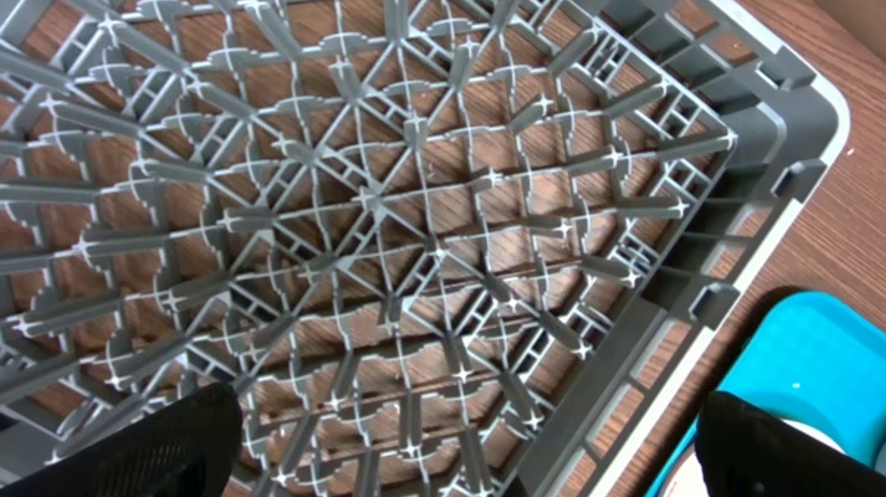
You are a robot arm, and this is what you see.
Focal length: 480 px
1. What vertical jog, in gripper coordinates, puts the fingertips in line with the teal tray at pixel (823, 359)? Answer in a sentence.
It's 7.9 inches down in the gripper's frame.
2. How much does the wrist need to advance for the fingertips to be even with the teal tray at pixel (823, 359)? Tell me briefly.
Approximately 10.0 inches.
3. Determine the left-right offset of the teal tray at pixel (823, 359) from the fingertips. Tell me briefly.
About 12.1 inches to the right.
